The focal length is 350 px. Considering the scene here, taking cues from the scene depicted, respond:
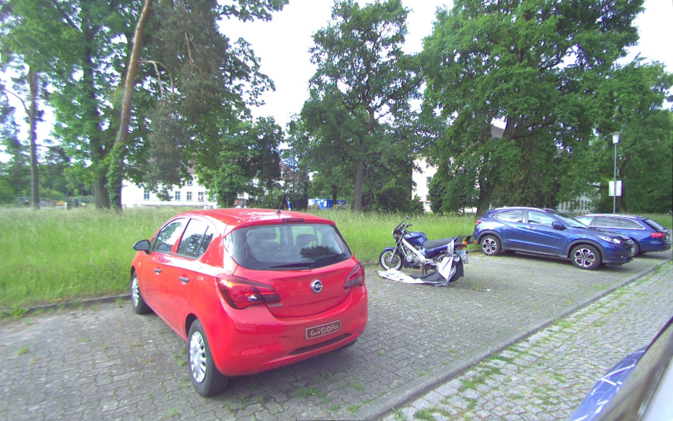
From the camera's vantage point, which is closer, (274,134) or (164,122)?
(164,122)

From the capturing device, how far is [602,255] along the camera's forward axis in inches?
358

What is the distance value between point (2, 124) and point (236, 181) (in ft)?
78.2

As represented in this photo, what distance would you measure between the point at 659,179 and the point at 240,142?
59689mm

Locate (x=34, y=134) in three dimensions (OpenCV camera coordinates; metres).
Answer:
(-28.85, -6.66, 33.73)

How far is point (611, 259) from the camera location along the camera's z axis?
8.92m

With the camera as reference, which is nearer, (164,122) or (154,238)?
(154,238)

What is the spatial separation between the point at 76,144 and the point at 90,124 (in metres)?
7.14

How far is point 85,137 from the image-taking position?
23.4 meters

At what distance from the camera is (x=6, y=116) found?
113 ft

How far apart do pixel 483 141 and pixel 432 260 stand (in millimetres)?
31635

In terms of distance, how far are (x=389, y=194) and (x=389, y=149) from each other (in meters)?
13.4

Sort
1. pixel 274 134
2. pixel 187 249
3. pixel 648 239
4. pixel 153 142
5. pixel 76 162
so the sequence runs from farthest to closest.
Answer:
pixel 274 134, pixel 76 162, pixel 153 142, pixel 648 239, pixel 187 249

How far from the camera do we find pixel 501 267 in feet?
29.6

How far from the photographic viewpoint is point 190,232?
3561mm

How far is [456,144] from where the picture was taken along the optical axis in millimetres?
34797

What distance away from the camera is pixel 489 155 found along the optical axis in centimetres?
2860

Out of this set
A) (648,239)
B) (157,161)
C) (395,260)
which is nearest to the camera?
(395,260)

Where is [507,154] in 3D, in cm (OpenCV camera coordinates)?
(1361, -385, 2699)

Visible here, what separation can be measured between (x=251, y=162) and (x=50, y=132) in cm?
3336

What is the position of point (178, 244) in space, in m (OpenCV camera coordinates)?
(-1.67, 0.40, 3.78)

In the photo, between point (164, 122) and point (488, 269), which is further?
point (164, 122)

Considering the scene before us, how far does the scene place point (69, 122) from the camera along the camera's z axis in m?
21.4
